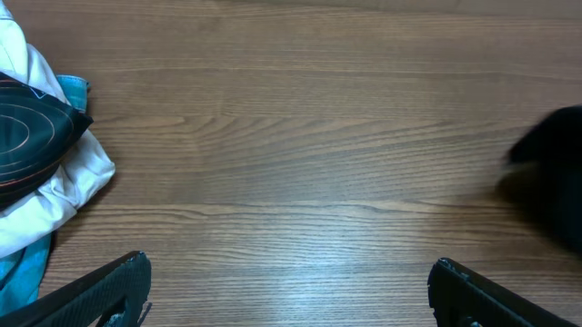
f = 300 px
Where along the depth axis is the white garment at 41,212, counting from the camera? Tell me briefly. I'd say 10.1 in.
Should you shift left or right to be lined up with the white garment at 41,212? Tell me briefly. Left.
